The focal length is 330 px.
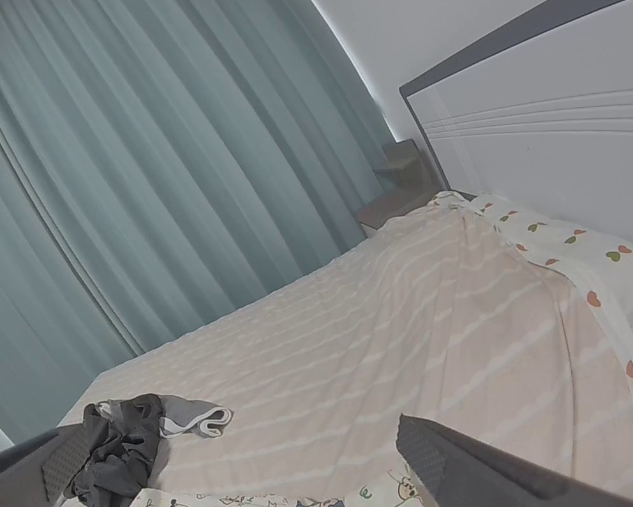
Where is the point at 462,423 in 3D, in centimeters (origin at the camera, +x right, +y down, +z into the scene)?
(20.0, 21.6, 40.0)

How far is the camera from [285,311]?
1147 millimetres

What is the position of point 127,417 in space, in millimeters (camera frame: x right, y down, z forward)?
(-488, 450, 729)

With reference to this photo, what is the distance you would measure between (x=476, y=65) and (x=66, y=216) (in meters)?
1.830

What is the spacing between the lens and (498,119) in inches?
28.70

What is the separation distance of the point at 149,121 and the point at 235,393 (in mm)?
1297

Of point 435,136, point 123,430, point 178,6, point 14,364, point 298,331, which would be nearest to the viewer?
point 123,430

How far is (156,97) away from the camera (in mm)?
1357

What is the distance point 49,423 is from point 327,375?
2308 millimetres

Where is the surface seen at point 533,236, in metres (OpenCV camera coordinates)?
(0.416, -0.033, 0.597)

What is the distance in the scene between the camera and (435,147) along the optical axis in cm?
121.1

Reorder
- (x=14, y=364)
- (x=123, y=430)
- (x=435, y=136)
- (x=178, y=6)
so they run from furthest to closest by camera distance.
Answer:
1. (x=14, y=364)
2. (x=178, y=6)
3. (x=435, y=136)
4. (x=123, y=430)

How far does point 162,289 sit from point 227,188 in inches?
24.79

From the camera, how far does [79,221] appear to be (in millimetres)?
1420

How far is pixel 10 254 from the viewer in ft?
4.503

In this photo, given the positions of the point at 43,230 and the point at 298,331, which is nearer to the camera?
the point at 298,331

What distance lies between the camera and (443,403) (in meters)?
0.441

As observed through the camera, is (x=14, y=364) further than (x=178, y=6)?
Yes

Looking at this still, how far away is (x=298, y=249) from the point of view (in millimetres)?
1646

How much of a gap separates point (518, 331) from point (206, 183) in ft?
4.591

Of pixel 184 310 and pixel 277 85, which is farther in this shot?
pixel 184 310

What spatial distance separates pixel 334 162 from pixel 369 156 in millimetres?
178

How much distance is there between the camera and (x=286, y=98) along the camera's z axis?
4.870ft
